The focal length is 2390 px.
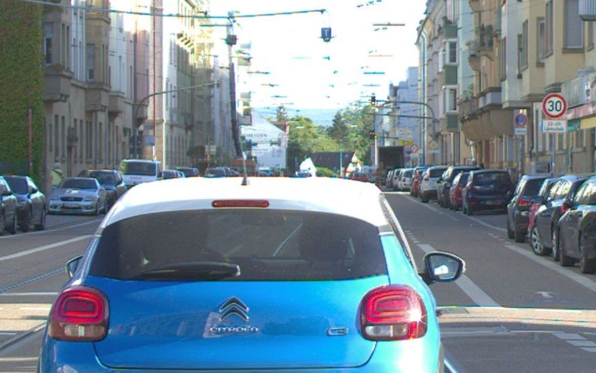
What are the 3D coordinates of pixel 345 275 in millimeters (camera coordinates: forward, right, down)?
(9487, 188, 351)

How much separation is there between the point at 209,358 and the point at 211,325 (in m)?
0.14

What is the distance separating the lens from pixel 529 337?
72.9 ft

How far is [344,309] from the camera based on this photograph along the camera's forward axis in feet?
30.8

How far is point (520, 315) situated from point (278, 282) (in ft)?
53.9

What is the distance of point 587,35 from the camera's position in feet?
256

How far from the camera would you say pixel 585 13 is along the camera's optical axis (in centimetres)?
7790

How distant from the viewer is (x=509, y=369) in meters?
18.6

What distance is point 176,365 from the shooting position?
9.31 m

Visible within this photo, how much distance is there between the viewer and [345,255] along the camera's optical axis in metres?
9.53

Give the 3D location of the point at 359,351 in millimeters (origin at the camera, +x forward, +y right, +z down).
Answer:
(9281, 240, 636)

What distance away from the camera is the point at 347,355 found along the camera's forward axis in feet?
30.6

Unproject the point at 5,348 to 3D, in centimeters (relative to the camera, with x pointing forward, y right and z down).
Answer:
(2111, -256, 142)

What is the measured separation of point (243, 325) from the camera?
9.25 meters
